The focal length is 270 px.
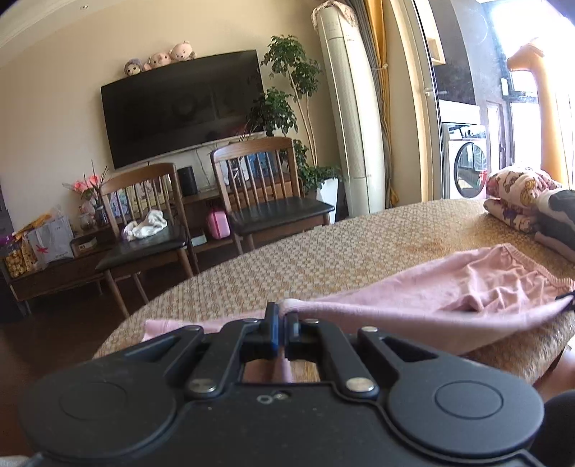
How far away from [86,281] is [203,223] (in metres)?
0.97

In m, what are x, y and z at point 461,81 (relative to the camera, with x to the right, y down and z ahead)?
(1.617, -1.484, 1.666)

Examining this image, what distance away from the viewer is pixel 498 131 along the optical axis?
6.042ft

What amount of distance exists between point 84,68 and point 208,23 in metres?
1.00

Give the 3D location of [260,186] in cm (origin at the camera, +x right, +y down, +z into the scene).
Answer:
(-14.8, -40.5, 178.4)

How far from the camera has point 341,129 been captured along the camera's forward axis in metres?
1.76

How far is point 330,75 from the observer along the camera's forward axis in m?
1.60

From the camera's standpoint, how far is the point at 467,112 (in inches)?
62.30

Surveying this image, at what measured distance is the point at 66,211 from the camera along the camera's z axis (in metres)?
1.58

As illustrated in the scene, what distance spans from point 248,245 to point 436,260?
0.75 meters

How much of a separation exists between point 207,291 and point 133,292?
1.34m

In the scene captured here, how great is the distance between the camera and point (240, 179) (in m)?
1.68

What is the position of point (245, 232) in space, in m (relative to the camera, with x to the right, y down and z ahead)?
(-0.140, -0.054, 1.020)

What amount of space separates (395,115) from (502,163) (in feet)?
4.89

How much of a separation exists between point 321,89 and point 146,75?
4.198ft

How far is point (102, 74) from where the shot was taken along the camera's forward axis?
1326mm

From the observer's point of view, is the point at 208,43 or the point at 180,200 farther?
the point at 208,43

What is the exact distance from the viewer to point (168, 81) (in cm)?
149.6

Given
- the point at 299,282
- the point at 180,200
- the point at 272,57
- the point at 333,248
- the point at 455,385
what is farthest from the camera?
the point at 272,57

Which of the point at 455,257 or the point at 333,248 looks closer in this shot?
the point at 455,257

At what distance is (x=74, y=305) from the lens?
1524 millimetres

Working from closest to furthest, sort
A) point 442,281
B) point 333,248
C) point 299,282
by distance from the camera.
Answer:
point 442,281 < point 299,282 < point 333,248
